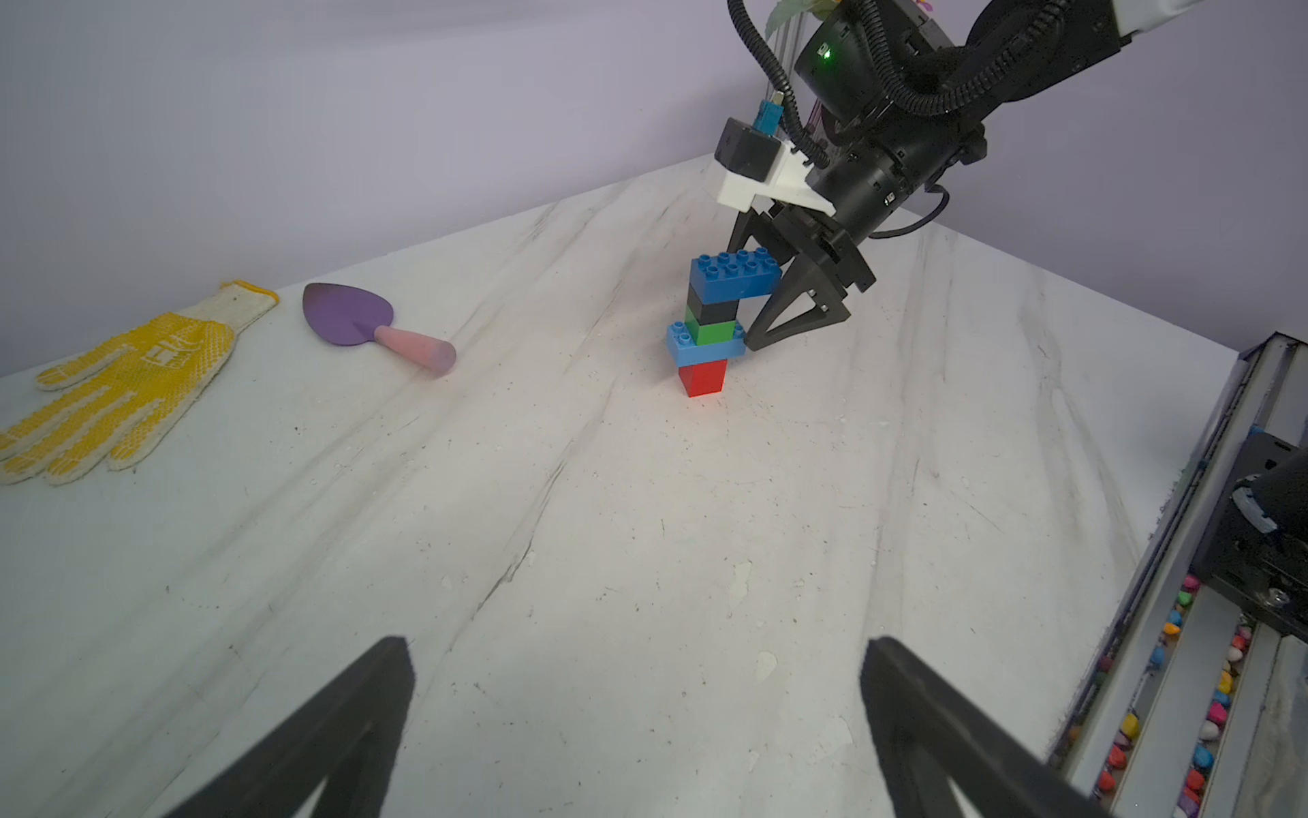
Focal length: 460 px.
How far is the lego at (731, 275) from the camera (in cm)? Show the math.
Actual size ≈ 7.1 cm
Endpoints: (691, 281), (780, 269)
Apparent size = √((780 - 691)² + (281 - 269)²) = 90 px
Distance from the camera = focal length × actual size / apparent size = 460 × 7.1 / 90 = 36.3 cm
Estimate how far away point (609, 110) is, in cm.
68.4
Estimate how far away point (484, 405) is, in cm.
41.0
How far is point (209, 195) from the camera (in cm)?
46.0
